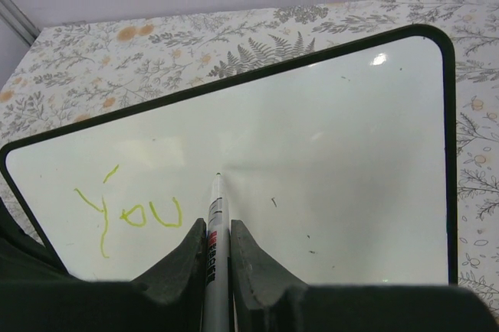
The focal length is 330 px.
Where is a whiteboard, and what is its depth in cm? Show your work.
Pixel: (320, 135)
Endpoints: (0, 159), (445, 155)
Apparent size = sqrt((445 - 0)^2 + (159 - 155)^2) = 445 px
Real size: about 30.2 cm
Distance = focal length * real size / apparent size = 330 * 30.2 / 445 = 22.4 cm
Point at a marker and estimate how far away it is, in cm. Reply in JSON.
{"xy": [215, 327], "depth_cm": 8.7}
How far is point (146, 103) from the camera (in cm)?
20.9
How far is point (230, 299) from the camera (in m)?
0.10
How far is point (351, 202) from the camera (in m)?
0.23
